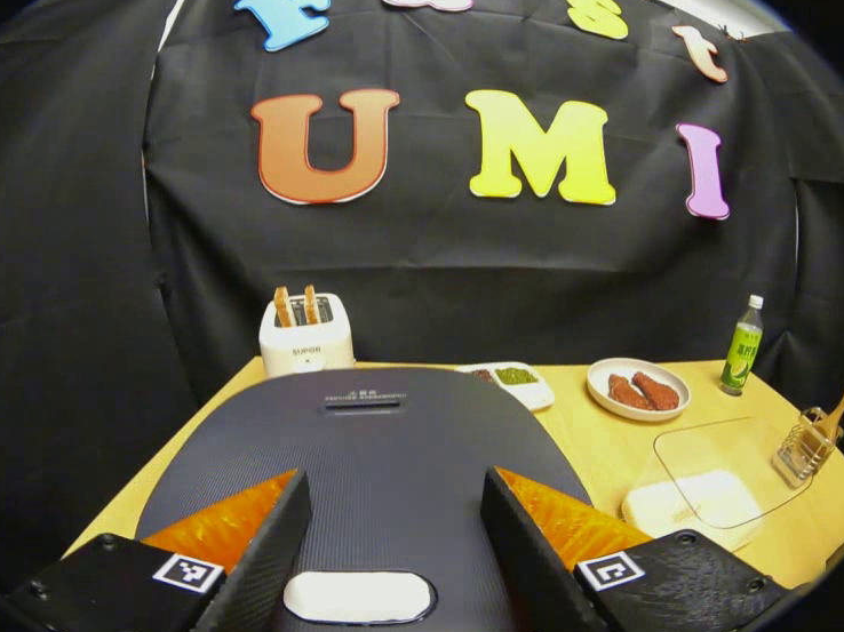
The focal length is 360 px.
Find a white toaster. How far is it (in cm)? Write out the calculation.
Location: (305, 335)
Edge pixels: (258, 339), (349, 328)
Size in the image = sqrt((349 - 258)**2 + (339 - 328)**2) = 92 px
True size ~ 11.8 cm
Depth = focal length * true size / size in the image = 360 * 11.8 / 92 = 46.2 cm
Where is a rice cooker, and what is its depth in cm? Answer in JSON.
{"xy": [385, 441], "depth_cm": 18.7}
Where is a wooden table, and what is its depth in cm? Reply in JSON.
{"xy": [591, 452], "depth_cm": 41.5}
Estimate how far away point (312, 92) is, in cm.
58.5
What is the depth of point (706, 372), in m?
0.586
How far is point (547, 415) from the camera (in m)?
0.515
